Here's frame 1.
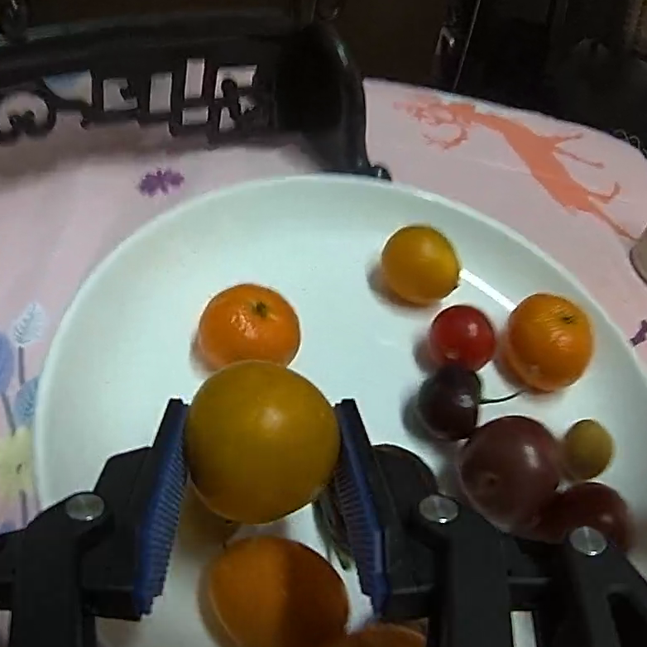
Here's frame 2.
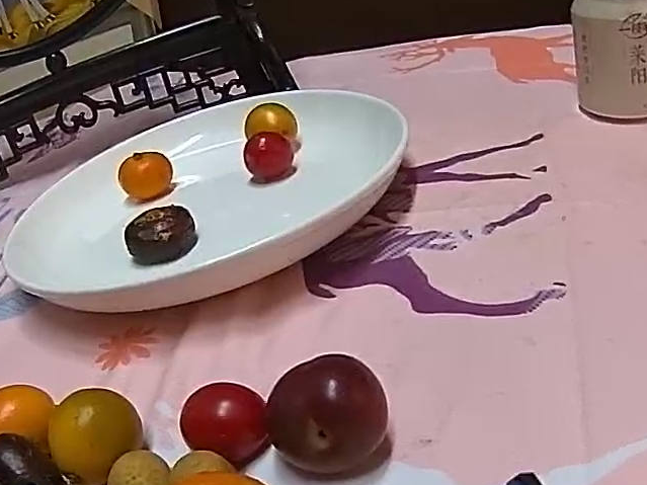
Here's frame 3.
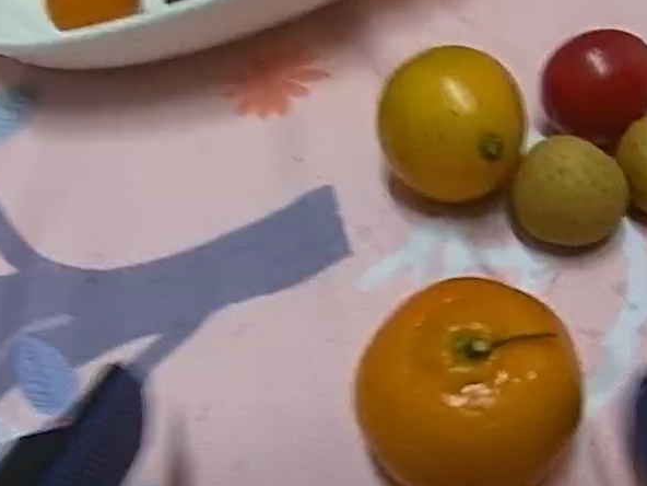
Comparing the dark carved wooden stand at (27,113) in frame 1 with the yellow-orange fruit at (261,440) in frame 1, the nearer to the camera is the yellow-orange fruit.
